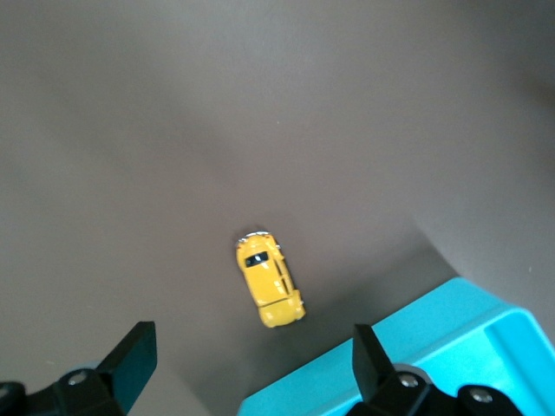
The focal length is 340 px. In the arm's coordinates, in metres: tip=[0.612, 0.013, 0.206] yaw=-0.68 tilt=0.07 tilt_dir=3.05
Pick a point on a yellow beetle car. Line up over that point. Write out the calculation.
Yellow beetle car: pixel (261, 260)
Where the gripper would land: (279, 233)
Gap right in the image ≈ -0.018 m
Gap up in the image ≈ -0.022 m
Image right, in the arm's axes = (cos(yaw), sin(yaw)) = (cos(-0.68), sin(-0.68)) = (0.778, -0.629)
Image up, in the arm's axes = (-sin(yaw), cos(yaw)) = (0.629, 0.778)
Move = gap right · image right + gap up · image up = -0.018 · (0.778, -0.629) + (-0.022) · (0.629, 0.778) = (-0.028, -0.006) m
New position = tip + move = (0.612, 0.013) + (-0.028, -0.006) = (0.584, 0.007) m
Distance to move = √((-0.028)² + (-0.006)²) = 0.029 m
Lined up already (within 0.02 m)? 0.029 ≥ 0.02, so no
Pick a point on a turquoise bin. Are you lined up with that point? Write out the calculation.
Turquoise bin: pixel (457, 333)
Where the gripper would land: (279, 233)
Gap right in the image ≈ 0.155 m
Gap up in the image ≈ -0.064 m
Image right, in the arm's axes = (cos(yaw), sin(yaw)) = (cos(-0.68), sin(-0.68)) = (0.778, -0.629)
Image up, in the arm's axes = (-sin(yaw), cos(yaw)) = (0.629, 0.778)
Move = gap right · image right + gap up · image up = 0.155 · (0.778, -0.629) + (-0.064) · (0.629, 0.778) = (0.080, -0.147) m
New position = tip + move = (0.612, 0.013) + (0.080, -0.147) = (0.692, -0.134) m
Distance to move = √(0.080² + (-0.147)²) = 0.167 m
Lined up (within 0.02 m)? 0.167 ≥ 0.02, so no
